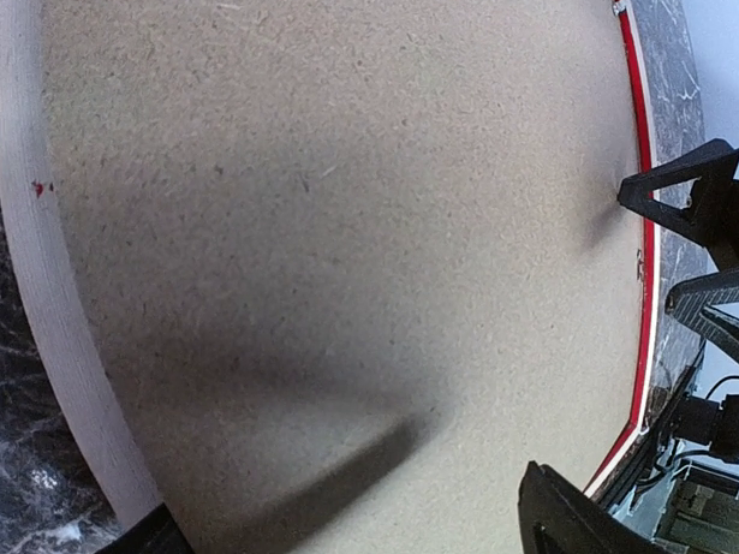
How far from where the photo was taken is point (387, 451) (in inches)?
4.45

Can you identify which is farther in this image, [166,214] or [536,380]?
[536,380]

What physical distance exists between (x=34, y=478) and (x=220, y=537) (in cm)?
5.3

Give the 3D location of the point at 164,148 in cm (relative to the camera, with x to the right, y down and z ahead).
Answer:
(-3.9, -2.5, 6.9)

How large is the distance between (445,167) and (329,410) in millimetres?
75

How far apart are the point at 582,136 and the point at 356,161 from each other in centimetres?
13.9

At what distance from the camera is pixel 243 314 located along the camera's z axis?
8.3 centimetres

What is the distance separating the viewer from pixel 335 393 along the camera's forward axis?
99 millimetres

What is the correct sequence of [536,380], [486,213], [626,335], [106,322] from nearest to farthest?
[106,322], [486,213], [536,380], [626,335]

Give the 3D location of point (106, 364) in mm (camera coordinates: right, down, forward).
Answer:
(-51, 17, 67)

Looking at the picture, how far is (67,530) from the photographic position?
0.078 metres

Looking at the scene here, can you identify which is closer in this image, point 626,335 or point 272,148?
point 272,148

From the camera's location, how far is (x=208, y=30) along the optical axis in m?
0.071

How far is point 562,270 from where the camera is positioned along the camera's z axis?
16.9cm

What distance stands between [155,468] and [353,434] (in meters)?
0.052

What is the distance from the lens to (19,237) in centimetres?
5.7

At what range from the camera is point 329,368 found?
0.097 meters

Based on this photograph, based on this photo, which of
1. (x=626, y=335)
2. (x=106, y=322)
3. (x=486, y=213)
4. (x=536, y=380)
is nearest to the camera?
(x=106, y=322)

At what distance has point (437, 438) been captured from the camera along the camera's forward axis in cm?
12.7

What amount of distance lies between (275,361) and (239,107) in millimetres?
55

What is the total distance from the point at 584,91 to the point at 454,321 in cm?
15.1

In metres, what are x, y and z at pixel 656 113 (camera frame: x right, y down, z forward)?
(0.256, -0.145, 0.286)

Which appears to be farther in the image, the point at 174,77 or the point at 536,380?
the point at 536,380
